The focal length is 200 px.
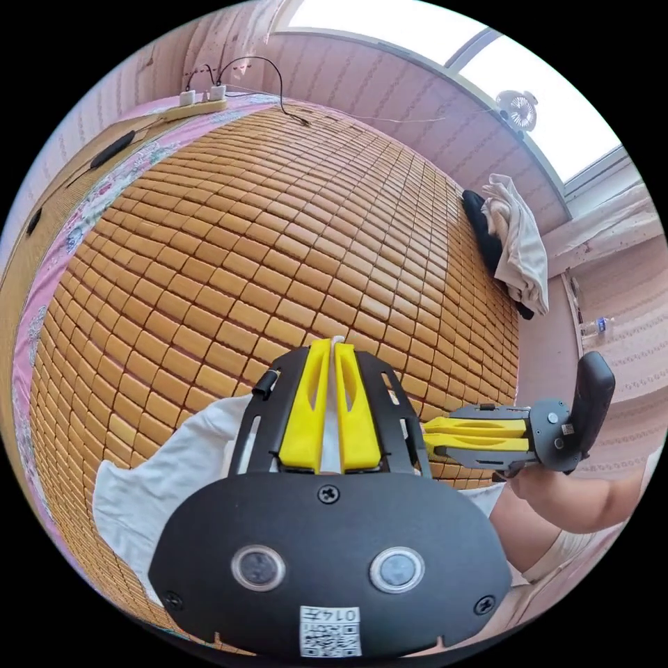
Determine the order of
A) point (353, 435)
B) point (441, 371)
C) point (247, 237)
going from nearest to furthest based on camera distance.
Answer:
point (353, 435)
point (247, 237)
point (441, 371)

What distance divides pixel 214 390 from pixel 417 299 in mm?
256

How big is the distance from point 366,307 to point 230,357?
15.0 cm

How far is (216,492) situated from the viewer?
41 millimetres

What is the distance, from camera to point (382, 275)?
0.234 m

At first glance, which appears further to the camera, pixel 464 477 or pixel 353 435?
pixel 464 477

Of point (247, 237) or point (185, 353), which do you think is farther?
point (247, 237)

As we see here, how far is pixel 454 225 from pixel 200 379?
518 mm

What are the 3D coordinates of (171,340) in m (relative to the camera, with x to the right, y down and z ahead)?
(-0.155, 0.000, 0.144)

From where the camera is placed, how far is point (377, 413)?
75 mm

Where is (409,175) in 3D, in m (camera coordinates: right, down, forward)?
(0.168, -0.385, 0.337)

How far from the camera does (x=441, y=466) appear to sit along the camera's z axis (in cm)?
20.7

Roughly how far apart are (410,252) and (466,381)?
21.0 cm

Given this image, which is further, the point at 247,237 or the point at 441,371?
the point at 441,371

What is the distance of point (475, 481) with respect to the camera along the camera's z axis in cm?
22.3

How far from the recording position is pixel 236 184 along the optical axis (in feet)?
0.642

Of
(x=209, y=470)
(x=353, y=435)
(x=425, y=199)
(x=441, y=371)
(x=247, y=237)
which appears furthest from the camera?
(x=425, y=199)

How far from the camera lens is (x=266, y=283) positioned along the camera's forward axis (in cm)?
18.5

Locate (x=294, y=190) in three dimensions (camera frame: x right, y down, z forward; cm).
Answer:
(-5.9, -21.0, 22.1)

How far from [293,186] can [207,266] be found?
6.65 inches

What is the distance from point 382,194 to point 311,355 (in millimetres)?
327

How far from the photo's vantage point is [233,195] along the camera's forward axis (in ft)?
0.626

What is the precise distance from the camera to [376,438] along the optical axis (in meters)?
0.068
